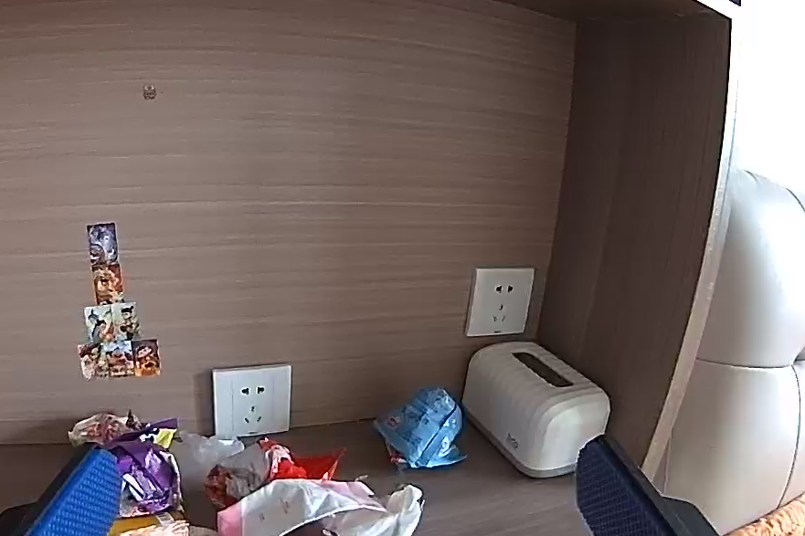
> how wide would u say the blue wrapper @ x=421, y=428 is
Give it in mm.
86mm
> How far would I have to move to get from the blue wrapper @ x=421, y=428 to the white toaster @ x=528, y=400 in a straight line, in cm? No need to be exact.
12cm
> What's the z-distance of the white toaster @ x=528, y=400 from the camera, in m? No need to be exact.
0.57m
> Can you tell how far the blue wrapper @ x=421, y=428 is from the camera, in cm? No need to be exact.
56cm
